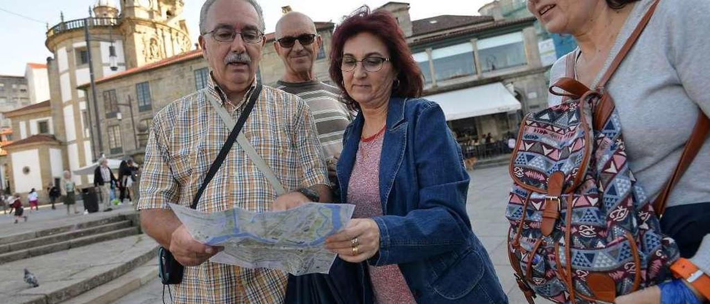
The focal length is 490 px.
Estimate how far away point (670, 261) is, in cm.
89.9
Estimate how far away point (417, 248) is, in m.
1.07
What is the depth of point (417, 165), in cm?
117.4
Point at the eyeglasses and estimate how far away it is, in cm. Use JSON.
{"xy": [232, 34], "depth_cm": 135.3}
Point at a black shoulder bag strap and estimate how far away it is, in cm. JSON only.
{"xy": [163, 254], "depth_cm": 127.7}
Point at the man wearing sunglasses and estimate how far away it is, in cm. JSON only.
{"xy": [307, 85], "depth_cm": 200.8}
